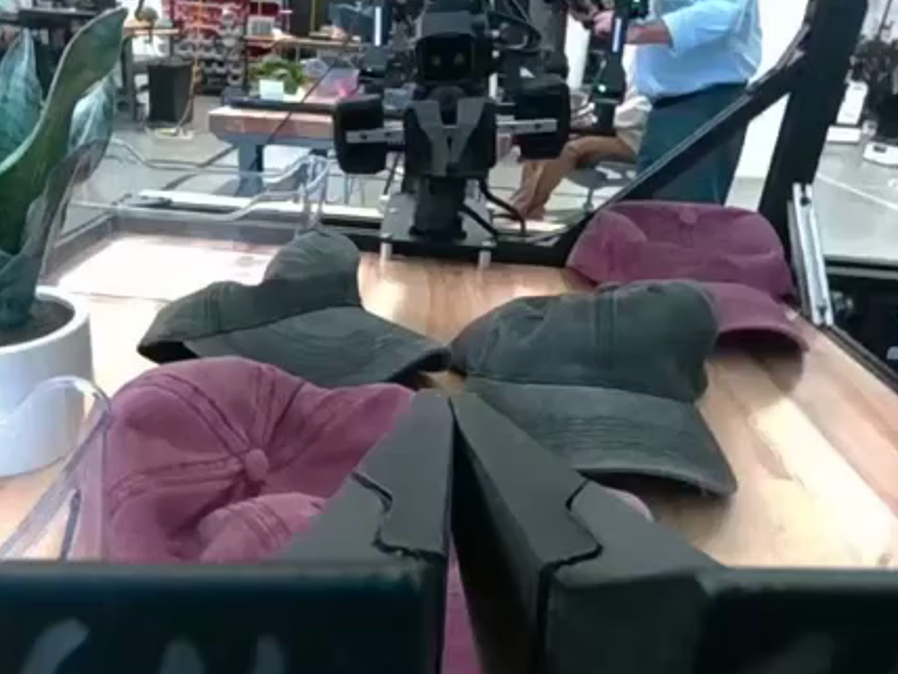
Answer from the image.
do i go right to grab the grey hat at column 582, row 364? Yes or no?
Yes.
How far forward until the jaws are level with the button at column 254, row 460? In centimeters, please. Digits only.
20.0
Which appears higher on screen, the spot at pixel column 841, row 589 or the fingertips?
The fingertips.
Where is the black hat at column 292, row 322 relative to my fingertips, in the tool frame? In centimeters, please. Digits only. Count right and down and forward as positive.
-8.2, 10.8, 32.9
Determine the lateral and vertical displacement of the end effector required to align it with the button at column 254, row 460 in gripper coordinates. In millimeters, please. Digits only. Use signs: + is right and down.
-83, 133
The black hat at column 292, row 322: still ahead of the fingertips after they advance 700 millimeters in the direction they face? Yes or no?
No.
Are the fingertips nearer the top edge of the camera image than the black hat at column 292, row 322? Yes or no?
No.
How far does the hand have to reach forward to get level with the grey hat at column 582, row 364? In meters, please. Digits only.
0.320
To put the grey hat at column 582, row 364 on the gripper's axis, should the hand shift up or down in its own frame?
down
